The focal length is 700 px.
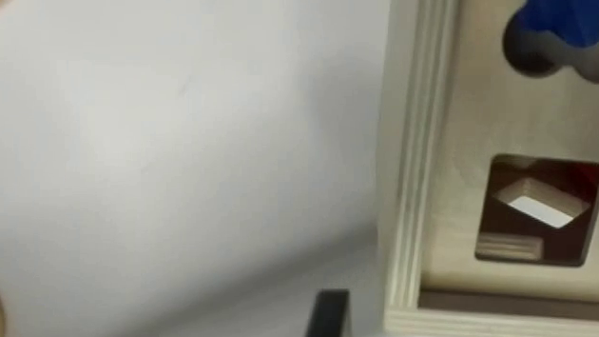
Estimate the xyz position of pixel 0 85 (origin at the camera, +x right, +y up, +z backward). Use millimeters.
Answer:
(-130, 35, -337)

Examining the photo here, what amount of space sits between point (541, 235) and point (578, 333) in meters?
0.033

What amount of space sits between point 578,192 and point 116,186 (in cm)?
22.5

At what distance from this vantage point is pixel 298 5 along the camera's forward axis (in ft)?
1.026

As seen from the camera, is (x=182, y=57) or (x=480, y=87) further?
(x=182, y=57)

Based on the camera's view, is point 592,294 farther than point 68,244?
No

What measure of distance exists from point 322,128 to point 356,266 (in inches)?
2.79

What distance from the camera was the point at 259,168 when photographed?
1.125 ft

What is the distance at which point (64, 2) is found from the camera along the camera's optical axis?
0.321m

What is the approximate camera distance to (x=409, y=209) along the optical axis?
191mm

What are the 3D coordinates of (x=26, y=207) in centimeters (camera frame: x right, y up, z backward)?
(-12.9, -2.0, -35.9)

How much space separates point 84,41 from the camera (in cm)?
32.7

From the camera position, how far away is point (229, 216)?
354 millimetres

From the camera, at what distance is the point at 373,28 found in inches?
12.33

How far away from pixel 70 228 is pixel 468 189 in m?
0.232

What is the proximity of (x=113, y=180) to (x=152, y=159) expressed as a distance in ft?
0.073

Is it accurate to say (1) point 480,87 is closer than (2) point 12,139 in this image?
Yes

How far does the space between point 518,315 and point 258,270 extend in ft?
0.612

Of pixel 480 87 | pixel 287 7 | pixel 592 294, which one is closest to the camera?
pixel 480 87

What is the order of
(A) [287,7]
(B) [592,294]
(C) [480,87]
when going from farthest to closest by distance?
(A) [287,7]
(B) [592,294]
(C) [480,87]

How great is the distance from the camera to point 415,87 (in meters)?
0.185

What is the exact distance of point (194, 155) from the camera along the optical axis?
13.51 inches

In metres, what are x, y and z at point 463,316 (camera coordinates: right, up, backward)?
(0.048, -0.043, -0.196)
